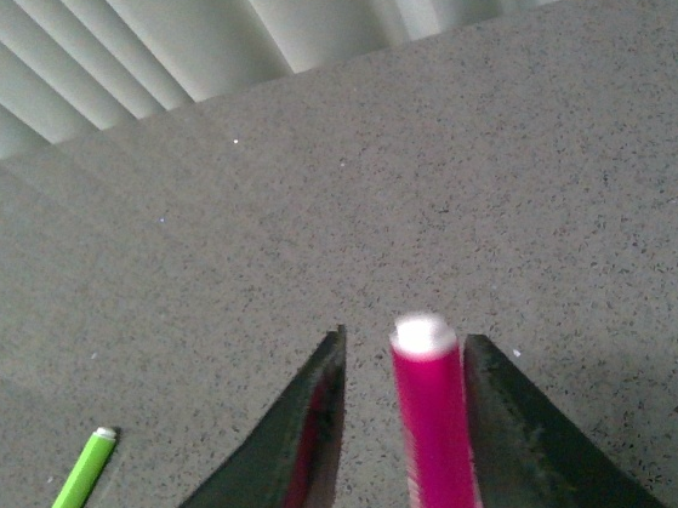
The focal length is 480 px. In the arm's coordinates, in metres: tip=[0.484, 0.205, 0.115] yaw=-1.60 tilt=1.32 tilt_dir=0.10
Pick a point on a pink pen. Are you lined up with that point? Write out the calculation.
Pink pen: pixel (433, 457)
Going straight down, the gripper lands at: (413, 361)
Gap right in the image ≈ -0.004 m
Gap up in the image ≈ -0.014 m
Image right, in the arm's axes = (cos(yaw), sin(yaw)) = (cos(-1.60), sin(-1.60)) = (-0.029, -1.000)
Image up, in the arm's axes = (-sin(yaw), cos(yaw)) = (1.000, -0.029)
Move = gap right × image right + gap up × image up = -0.004 × (-0.029, -1.000) + (-0.014) × (1.000, -0.029) = (-0.014, 0.004) m
Target = tip + move = (0.484, 0.205) + (-0.014, 0.004) = (0.470, 0.209) m
Distance to move = √((-0.014)² + 0.004²) = 0.015 m
Lined up (within 0.02 m)? 0.015 < 0.02, so yes
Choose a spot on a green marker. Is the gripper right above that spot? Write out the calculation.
Green marker: pixel (83, 477)
Going straight down, the gripper lands at: (413, 361)
Gap right in the image ≈ -0.253 m
Gap up in the image ≈ 0.040 m, ignoring height (the point only appears below the landing spot because of the viewpoint)
Image right, in the arm's axes = (cos(yaw), sin(yaw)) = (cos(-1.60), sin(-1.60)) = (-0.029, -1.000)
Image up, in the arm's axes = (-sin(yaw), cos(yaw)) = (1.000, -0.029)
Move = gap right × image right + gap up × image up = -0.253 × (-0.029, -1.000) + 0.040 × (1.000, -0.029) = (0.047, 0.252) m
Target = tip + move = (0.484, 0.205) + (0.047, 0.252) = (0.531, 0.457) m
Distance to move = √(0.047² + 0.252²) = 0.256 m
Lined up (within 0.02 m)? 0.256 ≥ 0.02, so no
